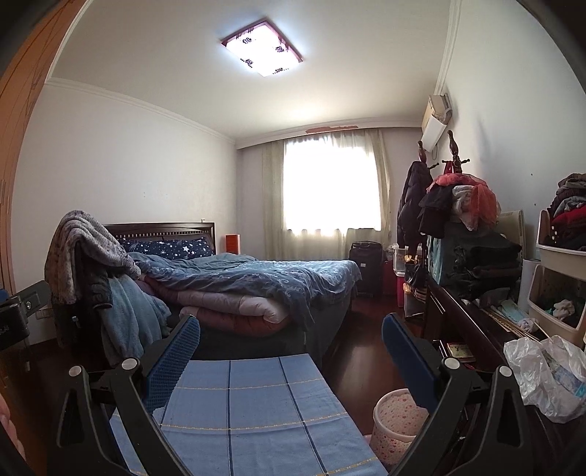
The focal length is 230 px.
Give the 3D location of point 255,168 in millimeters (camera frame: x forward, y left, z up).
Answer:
(3718, 596, 1464)

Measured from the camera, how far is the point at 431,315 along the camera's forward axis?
3.787 ft

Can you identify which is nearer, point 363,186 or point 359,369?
point 359,369

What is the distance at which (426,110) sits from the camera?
1.902 metres

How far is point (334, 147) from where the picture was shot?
318.5cm

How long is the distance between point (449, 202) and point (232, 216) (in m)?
3.436

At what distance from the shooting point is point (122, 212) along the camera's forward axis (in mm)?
1898

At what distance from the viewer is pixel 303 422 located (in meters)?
0.397

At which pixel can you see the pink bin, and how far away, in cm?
[397, 424], 54.7 cm

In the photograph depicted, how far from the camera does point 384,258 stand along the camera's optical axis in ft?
9.643

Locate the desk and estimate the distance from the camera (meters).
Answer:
(473, 329), 0.527 meters

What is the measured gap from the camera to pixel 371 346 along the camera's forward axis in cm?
162.9

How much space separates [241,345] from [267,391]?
356 mm

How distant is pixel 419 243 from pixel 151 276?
199.3 cm

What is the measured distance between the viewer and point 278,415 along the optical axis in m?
0.422

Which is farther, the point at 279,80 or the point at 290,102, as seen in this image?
the point at 290,102

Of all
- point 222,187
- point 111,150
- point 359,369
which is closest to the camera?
point 359,369

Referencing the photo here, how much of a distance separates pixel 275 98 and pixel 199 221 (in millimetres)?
2003

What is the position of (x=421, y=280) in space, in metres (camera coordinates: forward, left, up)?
(1.667, -1.119, -0.240)
